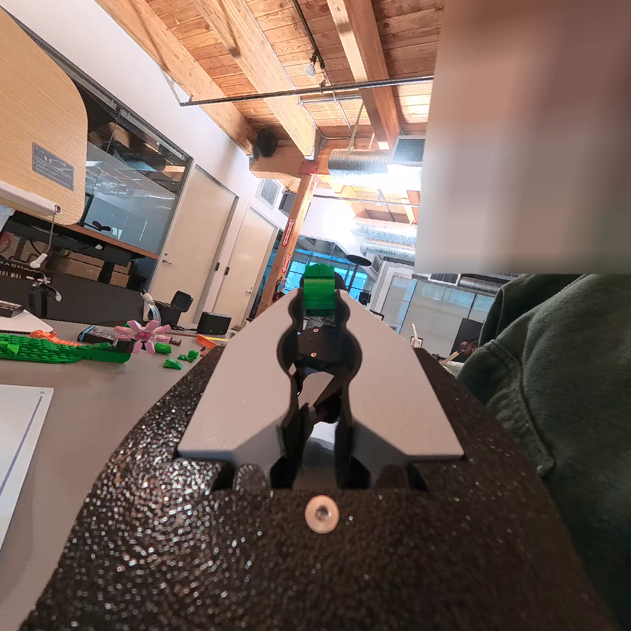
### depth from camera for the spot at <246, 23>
The z-distance from the camera to the spot at <246, 23> is 2.80 meters.

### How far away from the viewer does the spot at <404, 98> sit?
The distance between the lens and the spot at <404, 98> is 3.15 meters.

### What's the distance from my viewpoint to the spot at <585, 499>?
The distance between the lens and the spot at <585, 499> is 0.10 meters.

